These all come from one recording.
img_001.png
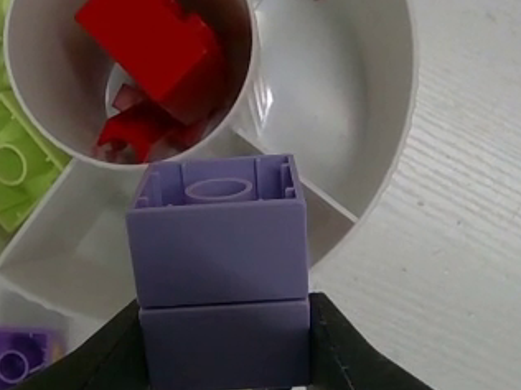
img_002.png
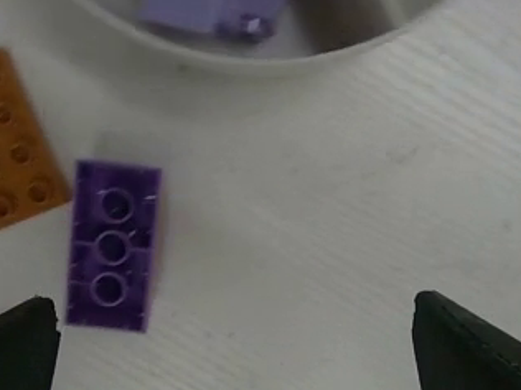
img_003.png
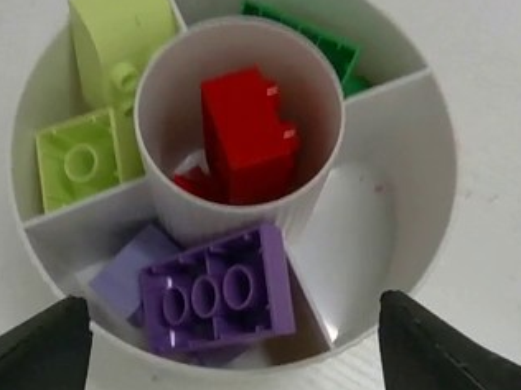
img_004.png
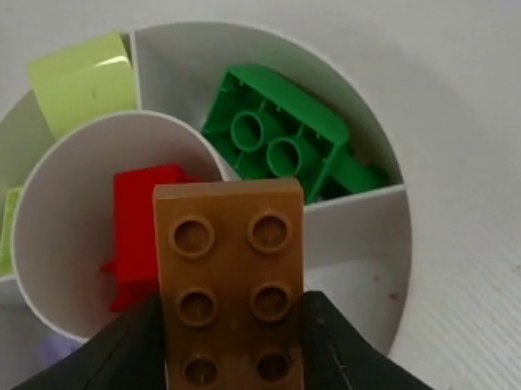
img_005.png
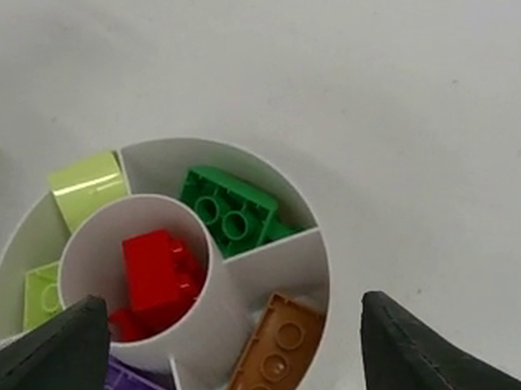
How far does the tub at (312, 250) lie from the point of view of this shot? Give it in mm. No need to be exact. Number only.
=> 276
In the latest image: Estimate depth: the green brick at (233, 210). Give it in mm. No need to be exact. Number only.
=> 306
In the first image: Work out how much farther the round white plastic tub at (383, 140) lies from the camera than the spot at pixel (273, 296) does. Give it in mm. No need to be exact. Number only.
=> 76
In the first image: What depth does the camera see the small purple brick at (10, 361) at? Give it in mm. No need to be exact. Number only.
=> 256
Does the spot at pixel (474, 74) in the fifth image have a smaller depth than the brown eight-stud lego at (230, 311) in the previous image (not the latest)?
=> No.
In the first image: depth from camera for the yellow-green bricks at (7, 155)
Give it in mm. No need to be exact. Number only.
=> 199
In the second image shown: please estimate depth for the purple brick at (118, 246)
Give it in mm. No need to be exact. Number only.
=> 245
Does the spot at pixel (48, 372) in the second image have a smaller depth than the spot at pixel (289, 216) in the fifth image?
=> Yes.
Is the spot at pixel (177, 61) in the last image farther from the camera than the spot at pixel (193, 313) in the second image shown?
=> Yes.
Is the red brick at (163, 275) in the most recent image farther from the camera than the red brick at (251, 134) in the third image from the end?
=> Yes.
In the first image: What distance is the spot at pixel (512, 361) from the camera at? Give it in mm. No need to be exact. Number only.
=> 273
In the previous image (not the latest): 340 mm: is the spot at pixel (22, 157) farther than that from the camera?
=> No.
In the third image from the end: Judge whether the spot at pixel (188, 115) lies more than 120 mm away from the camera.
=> Yes.
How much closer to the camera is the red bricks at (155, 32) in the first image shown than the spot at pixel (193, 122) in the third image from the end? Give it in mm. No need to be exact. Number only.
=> 50
